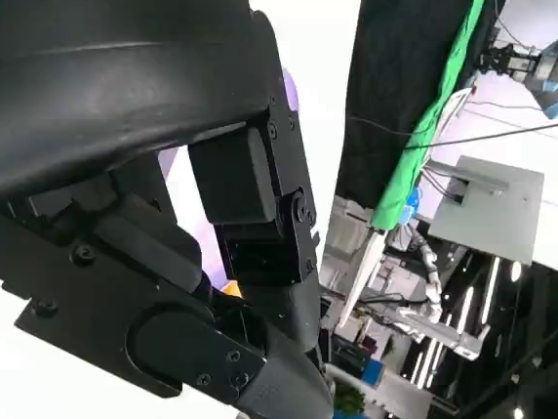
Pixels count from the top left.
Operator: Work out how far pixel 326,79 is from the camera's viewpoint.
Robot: about 493 mm
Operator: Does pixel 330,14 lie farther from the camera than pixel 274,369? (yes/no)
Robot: yes
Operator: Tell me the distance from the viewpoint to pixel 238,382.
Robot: about 80 mm
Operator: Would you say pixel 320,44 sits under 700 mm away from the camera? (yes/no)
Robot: yes
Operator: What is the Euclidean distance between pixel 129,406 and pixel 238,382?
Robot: about 317 mm
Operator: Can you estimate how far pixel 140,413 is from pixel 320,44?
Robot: about 428 mm
